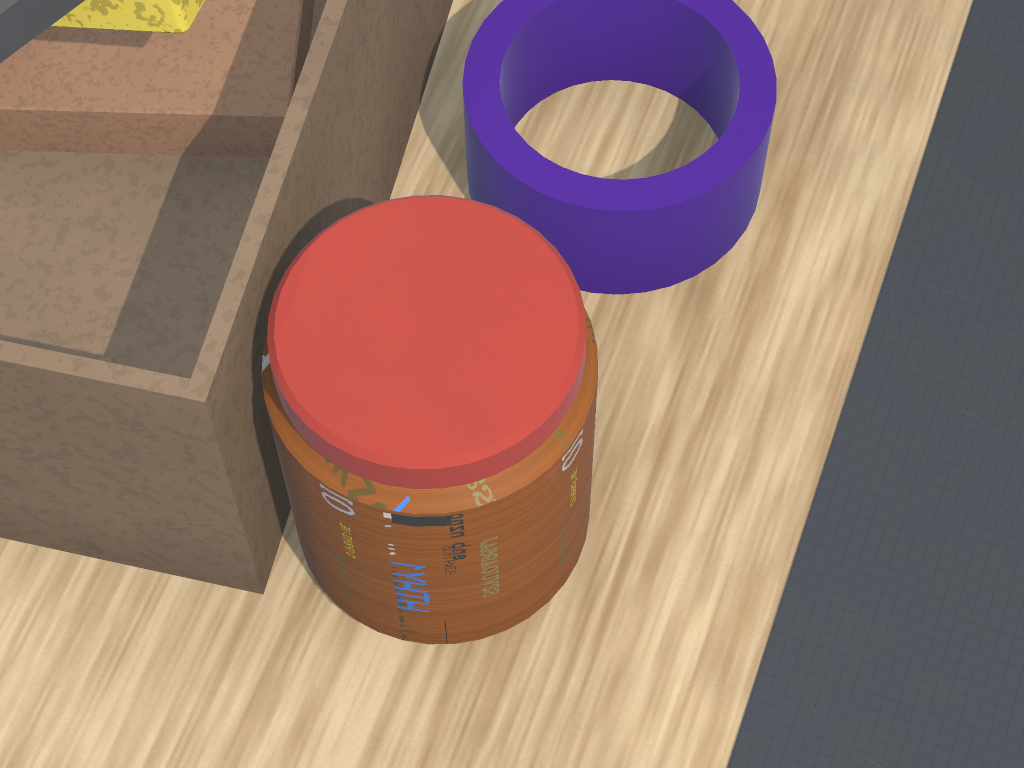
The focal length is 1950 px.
**Question:** What's the depth to the jar at pixel (x=434, y=415) in meters?
**Answer:** 0.484

**Question:** How much distance lies between the jar at pixel (x=434, y=415) and pixel (x=628, y=514), point to point in meters?
**Answer:** 0.130

**Question:** How much farther off is pixel (x=628, y=514) than pixel (x=226, y=462) in meters?
**Answer:** 0.085

**Question:** How far does the camera sit from pixel (x=538, y=248) in meters?
**Answer:** 0.508

